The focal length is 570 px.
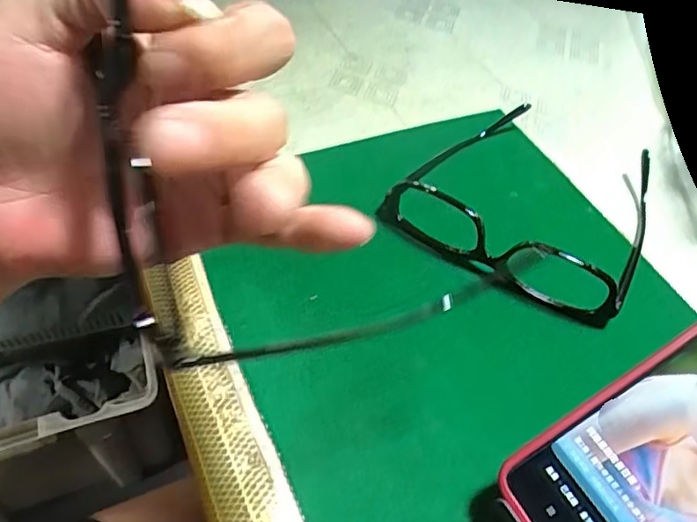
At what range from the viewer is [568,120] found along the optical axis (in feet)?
1.475

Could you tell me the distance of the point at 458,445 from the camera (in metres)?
0.269

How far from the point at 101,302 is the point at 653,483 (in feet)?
2.188

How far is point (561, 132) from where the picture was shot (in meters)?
0.438

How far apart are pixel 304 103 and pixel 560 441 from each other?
301mm

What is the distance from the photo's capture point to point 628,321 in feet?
1.037

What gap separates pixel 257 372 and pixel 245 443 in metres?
0.036

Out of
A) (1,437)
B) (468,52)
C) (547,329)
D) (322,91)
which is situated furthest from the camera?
(1,437)

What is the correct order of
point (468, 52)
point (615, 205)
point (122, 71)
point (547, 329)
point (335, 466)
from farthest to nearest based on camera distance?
point (468, 52), point (615, 205), point (547, 329), point (335, 466), point (122, 71)

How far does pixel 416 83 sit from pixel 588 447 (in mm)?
322

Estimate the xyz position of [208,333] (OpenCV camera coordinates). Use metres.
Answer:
(-0.071, 0.037, 0.289)

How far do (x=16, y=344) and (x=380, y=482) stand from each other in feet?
2.269

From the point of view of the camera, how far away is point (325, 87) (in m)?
0.445

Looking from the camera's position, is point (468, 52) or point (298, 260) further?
point (468, 52)

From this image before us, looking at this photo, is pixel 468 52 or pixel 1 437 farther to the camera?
pixel 1 437

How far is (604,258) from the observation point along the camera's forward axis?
0.352 meters

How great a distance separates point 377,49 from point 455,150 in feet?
0.482

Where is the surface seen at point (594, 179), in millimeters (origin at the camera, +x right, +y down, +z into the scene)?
(174, -58, 401)

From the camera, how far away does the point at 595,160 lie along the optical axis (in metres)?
0.417

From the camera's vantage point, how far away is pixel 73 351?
2.825 ft

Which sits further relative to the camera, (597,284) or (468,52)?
(468,52)

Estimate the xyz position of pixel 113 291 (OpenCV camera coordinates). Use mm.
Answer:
(-293, 38, 705)

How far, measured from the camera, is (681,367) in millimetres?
229
